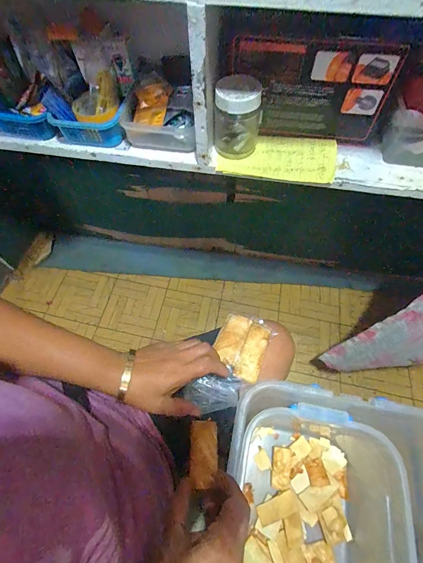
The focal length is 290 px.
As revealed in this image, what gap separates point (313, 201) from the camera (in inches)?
40.60

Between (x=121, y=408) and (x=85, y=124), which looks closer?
(x=121, y=408)

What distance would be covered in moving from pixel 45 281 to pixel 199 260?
2.013 ft

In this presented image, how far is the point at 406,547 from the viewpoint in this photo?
1.351 ft

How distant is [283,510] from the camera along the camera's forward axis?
53.5cm

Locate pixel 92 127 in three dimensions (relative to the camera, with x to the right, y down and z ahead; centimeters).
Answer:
(-20.4, -26.3, 49.4)

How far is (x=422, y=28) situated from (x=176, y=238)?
0.921 meters

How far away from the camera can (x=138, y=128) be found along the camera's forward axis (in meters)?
0.495

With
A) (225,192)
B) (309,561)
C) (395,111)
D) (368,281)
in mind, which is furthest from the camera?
(368,281)

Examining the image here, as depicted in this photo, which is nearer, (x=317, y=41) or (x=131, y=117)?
(x=317, y=41)

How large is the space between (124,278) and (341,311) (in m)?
0.846

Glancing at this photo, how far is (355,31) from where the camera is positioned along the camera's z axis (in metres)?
0.378

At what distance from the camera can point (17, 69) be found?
0.560 meters

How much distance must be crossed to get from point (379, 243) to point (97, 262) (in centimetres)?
110.2

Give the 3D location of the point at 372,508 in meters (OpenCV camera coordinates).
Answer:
(0.300, 0.424, 0.539)

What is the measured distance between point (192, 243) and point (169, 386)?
88.3 cm

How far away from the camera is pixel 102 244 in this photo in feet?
3.952

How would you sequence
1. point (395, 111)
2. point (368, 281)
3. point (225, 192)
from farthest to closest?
point (368, 281) > point (225, 192) > point (395, 111)

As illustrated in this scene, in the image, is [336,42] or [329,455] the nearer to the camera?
[336,42]

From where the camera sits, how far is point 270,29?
15.20 inches

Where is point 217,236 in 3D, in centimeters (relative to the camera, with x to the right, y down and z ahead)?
(2.3, -17.9, 114.6)

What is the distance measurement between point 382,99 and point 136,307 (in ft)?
2.993

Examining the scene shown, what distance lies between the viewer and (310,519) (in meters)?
0.539
